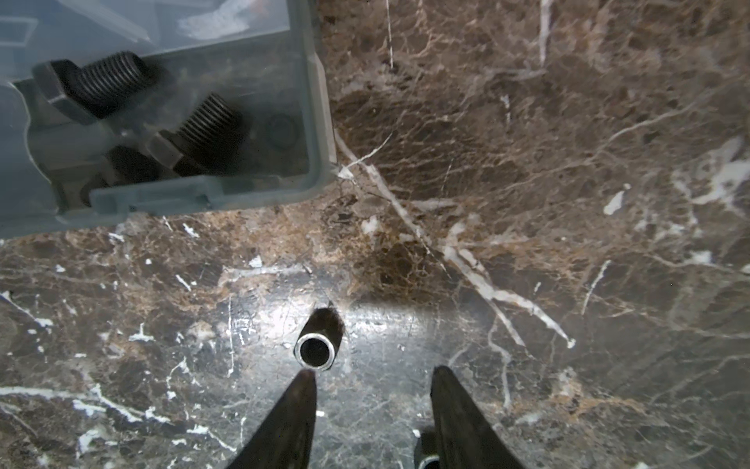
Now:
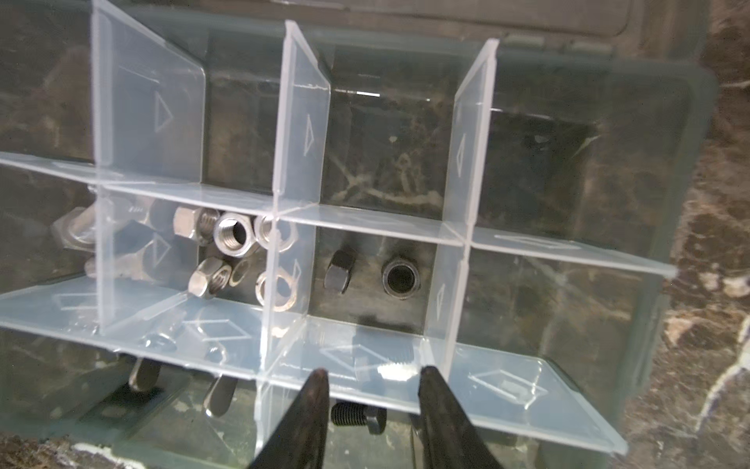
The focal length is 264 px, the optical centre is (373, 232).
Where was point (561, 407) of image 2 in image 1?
out of view
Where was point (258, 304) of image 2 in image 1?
out of view
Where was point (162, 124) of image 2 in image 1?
out of view
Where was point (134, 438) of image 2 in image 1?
out of view
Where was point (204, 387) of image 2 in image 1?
out of view
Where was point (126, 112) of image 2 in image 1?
out of view
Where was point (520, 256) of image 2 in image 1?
out of view
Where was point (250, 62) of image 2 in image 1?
out of view
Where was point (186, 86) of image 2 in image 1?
out of view
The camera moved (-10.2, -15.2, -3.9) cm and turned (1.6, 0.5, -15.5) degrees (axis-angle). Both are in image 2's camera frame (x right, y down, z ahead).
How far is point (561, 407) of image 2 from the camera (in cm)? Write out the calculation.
Match in image 1: out of view, so can't triangulate
Depth ≈ 11.4 cm
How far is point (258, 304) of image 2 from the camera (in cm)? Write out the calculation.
Match in image 1: out of view, so can't triangulate
Depth ≈ 16.6 cm
